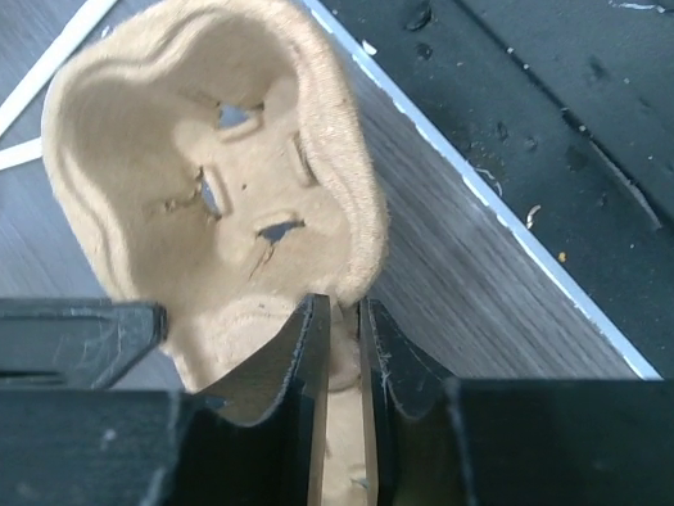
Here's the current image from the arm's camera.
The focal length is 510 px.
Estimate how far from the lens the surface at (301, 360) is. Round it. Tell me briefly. About 10 cm.
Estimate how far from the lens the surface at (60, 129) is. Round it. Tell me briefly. About 16 cm.
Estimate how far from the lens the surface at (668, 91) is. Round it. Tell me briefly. About 15 cm.
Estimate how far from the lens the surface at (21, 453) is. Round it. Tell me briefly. About 3 cm.
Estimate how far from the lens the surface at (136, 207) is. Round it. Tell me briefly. About 17 cm.
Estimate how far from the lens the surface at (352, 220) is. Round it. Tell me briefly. About 14 cm.
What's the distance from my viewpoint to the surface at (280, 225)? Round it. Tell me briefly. Looks like 19 cm.
